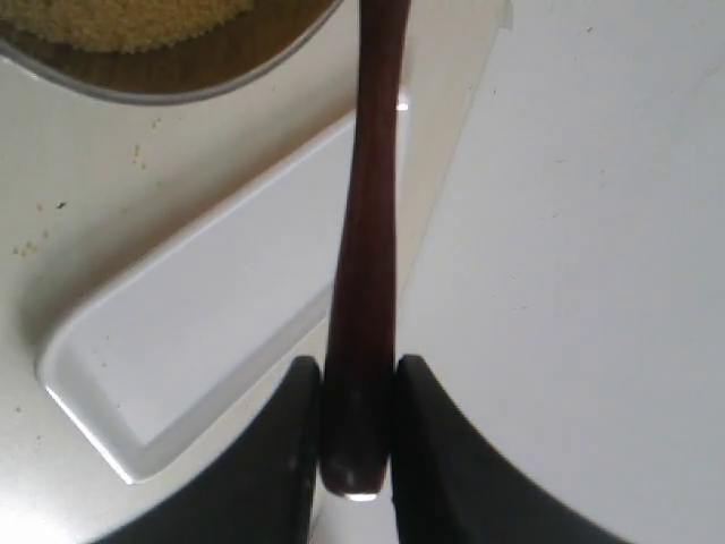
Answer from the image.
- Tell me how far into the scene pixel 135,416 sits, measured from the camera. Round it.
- 33 centimeters.
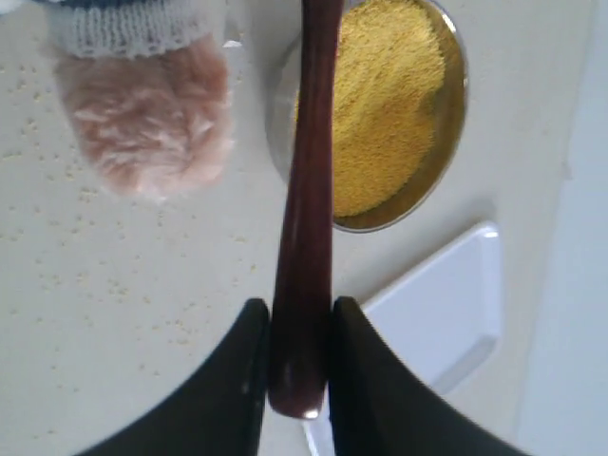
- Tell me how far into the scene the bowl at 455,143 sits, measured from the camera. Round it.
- 32 centimeters.
